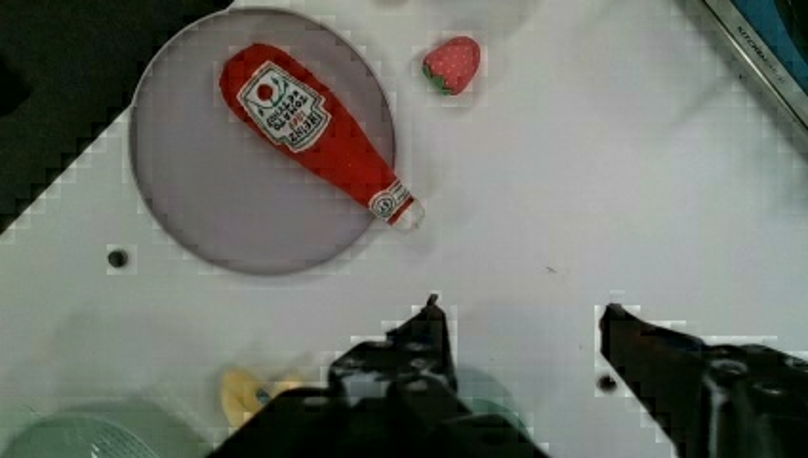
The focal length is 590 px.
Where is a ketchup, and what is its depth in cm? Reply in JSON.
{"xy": [279, 98], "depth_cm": 49.2}
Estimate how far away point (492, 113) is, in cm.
56.2
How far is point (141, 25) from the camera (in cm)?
118.0
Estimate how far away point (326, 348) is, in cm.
55.5
